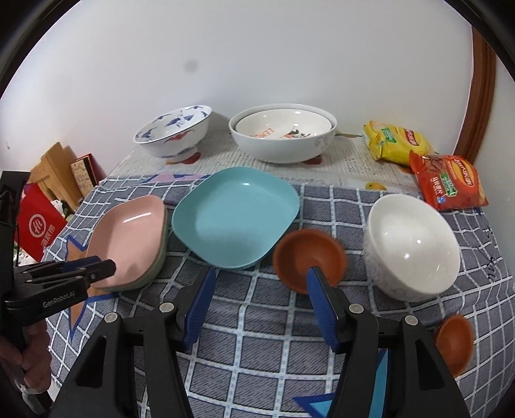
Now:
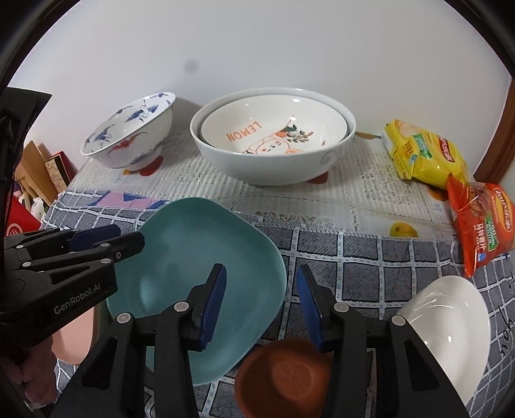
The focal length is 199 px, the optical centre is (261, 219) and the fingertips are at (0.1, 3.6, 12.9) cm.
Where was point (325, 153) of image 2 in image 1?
[317, 138]
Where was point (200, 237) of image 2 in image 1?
[242, 190]
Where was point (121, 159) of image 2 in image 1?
[172, 149]
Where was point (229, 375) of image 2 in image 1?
[264, 270]
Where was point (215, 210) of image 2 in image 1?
[253, 173]
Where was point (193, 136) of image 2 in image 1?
[235, 131]
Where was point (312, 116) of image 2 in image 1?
[309, 122]
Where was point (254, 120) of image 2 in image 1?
[269, 127]
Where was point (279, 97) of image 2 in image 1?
[286, 110]
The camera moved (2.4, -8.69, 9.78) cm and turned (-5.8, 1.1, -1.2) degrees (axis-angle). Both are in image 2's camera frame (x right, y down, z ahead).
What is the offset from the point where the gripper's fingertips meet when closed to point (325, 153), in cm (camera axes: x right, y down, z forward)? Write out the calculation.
Match in image 1: (317, 138)
Lens distortion: too large to triangulate
Estimated depth ≈ 15.8 cm
Right of the camera ≈ 5.5 cm
Down from the camera ≈ -5.7 cm
From the fingertips = (right, down, depth) − fingertips = (5.5, -5.7, 15.8) − (0.1, 3.6, 12.9) = (5.4, -9.3, 2.9) cm
If I closed now, would that point be between the fingertips? no
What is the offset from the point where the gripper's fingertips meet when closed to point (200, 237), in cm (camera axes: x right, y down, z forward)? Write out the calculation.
Match in image 1: (242, 190)
Lens distortion: small
Corrected for the turn = (242, 190) rotated by (5.8, -1.1, 1.2) degrees = (239, 169)
Shift in y = 169 − 237 = -68 px
Pixels from centre = 169 − 219 = -50 px
Depth = (focal length × move down − pixels from centre × move ahead) / shift = (199 × (-8.69) − (-50) × 9.78) / (-68) = (-1729.31 − (-489)) / (-68) = -1240.31 / (-68) = 18.2 cm
Right of the camera ≈ -5.8 cm
Down from the camera ≈ 1.8 cm
From the fingertips = (right, down, depth) − fingertips = (-5.8, 1.8, 18.2) − (0.1, 3.6, 12.9) = (-5.9, -1.8, 5.3) cm
If I closed now, would that point be between the fingertips? no
